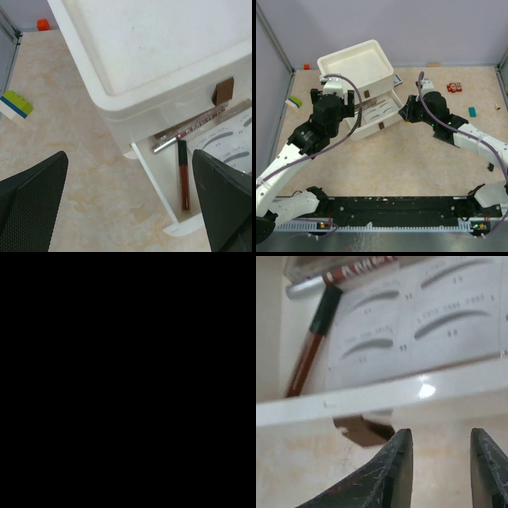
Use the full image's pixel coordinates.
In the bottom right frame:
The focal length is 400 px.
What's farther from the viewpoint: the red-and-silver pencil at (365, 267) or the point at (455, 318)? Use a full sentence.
Looking at the red-and-silver pencil at (365, 267) and the point at (455, 318), the one further back is the red-and-silver pencil at (365, 267).
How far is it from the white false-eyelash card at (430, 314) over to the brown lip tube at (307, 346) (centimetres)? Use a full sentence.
The 3D distance between the white false-eyelash card at (430, 314) and the brown lip tube at (307, 346) comes to 11.9 cm.
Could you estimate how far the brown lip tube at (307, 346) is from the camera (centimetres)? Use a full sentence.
The brown lip tube at (307, 346) lies at roughly 32.1 cm from the camera.
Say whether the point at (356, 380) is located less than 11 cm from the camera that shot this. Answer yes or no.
no
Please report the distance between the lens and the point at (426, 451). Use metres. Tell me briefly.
The point at (426, 451) sits 0.351 m from the camera.
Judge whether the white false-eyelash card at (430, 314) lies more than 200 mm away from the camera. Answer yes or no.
yes
